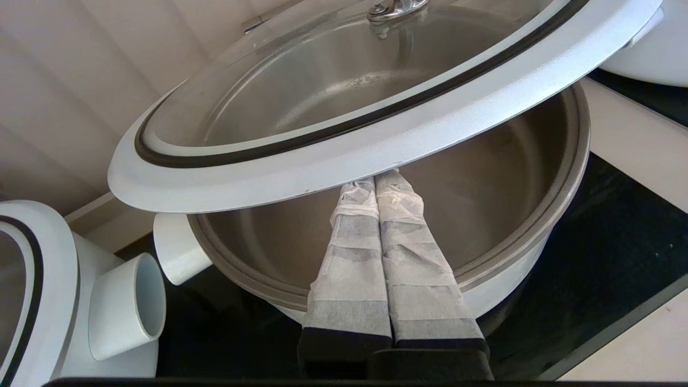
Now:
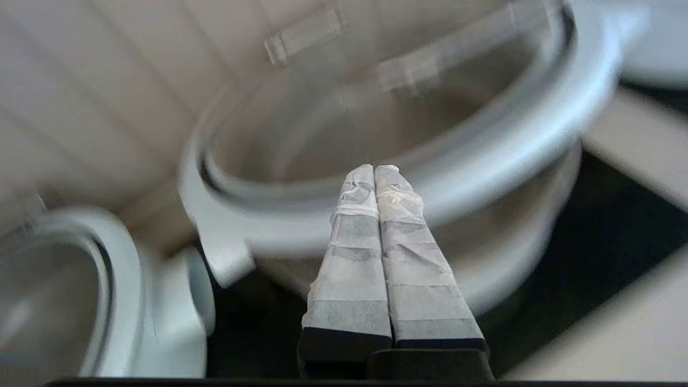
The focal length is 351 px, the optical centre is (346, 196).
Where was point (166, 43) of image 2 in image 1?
[133, 18]
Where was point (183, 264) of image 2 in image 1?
[131, 265]
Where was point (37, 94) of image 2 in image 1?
out of view
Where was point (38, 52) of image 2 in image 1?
out of view
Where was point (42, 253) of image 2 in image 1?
out of view
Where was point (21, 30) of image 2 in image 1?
out of view
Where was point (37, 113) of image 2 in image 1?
out of view
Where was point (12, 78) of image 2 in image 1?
out of view
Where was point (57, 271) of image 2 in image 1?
out of view
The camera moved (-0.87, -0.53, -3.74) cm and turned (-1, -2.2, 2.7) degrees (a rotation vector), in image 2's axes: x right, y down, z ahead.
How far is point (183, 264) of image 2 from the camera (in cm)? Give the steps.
Same point in image 1: (131, 265)
Lens distortion: small
With the camera's turn undone = (131, 265) rotated by (1, 2.2, -2.7) degrees = (153, 267)
Disparity in x = 153 - 183 = -30 px
Pixels from centre = 153 - 346 = -193 px
Depth = (focal length × move right - pixels from centre × move ahead) / disparity = (351 × (-0.87) - (-193) × (-3.74)) / (-30) = (-305.37 - 721.82) / (-30) = -1027.19 / (-30) = 34.2 cm
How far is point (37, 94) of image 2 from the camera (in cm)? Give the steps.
Same point in image 1: out of view, so can't triangulate
Depth by eye ≈ 38.9 cm
